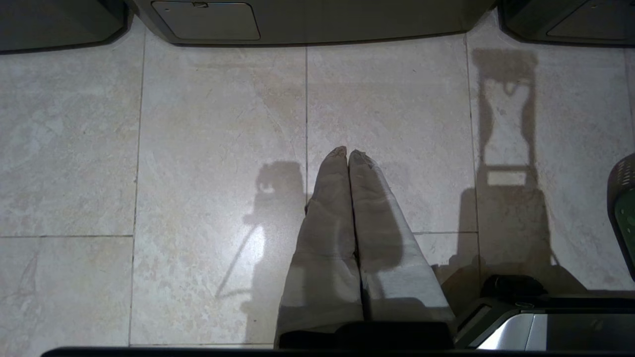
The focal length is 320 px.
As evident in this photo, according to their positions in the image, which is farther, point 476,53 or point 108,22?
point 476,53

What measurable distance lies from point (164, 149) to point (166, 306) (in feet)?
0.99

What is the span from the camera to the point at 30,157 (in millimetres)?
644

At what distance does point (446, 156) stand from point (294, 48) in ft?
1.23

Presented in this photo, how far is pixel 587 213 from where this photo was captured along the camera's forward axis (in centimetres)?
63.4

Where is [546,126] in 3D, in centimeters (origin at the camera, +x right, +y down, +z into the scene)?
(46.4, -11.0, 65.3)

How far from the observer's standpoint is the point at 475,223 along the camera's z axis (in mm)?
632

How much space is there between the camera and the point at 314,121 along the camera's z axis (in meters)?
0.65

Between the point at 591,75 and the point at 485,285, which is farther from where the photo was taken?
the point at 591,75

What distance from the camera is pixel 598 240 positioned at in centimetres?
62.8

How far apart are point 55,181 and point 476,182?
2.724ft

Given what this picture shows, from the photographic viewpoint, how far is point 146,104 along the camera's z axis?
25.68 inches

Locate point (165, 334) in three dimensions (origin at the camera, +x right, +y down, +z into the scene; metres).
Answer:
(-0.287, 0.294, 0.614)

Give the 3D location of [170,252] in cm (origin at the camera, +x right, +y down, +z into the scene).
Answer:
(-28.2, 13.9, 62.8)

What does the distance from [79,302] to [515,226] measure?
0.86 metres

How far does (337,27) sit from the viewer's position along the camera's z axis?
1.959ft

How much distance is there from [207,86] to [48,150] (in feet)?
1.11

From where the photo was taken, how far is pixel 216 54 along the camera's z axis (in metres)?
0.66

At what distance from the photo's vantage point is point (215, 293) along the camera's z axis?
2.035 feet

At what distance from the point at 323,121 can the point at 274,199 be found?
0.18 metres
